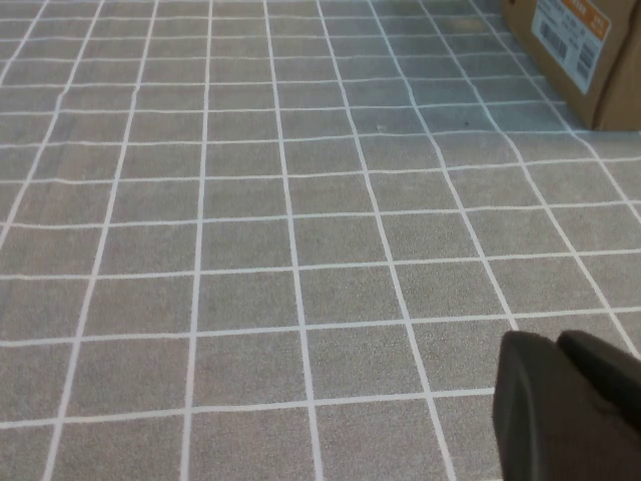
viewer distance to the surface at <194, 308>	28 cm
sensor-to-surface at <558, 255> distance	31 cm
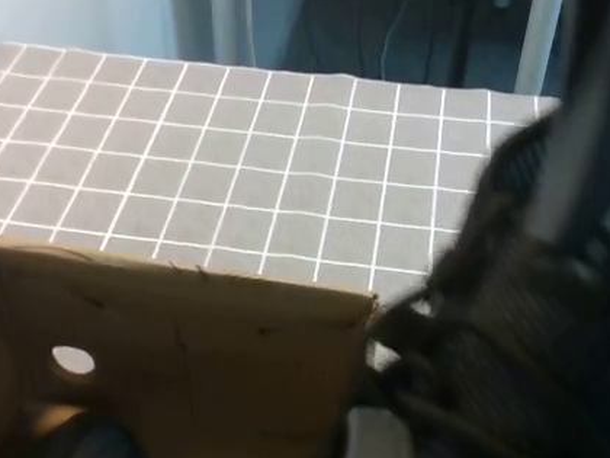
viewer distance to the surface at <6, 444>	49 cm
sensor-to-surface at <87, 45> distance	102 cm
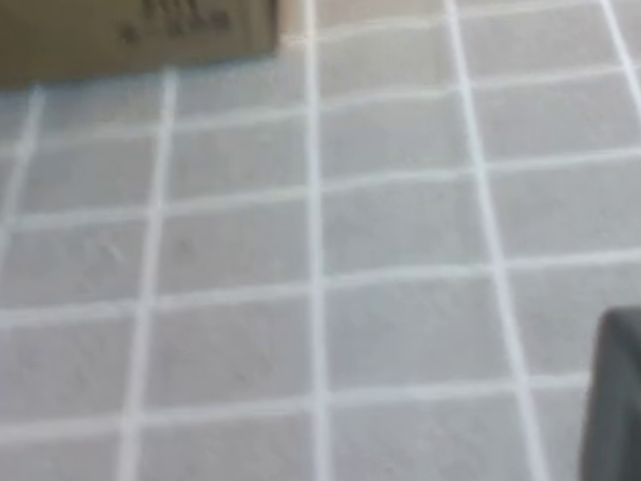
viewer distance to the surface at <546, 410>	29 cm
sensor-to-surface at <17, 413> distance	32 cm
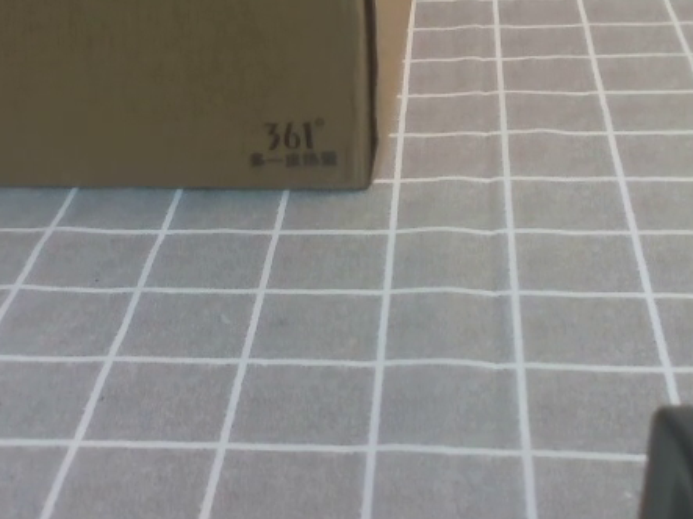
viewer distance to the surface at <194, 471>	29 cm
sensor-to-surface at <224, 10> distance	36 cm
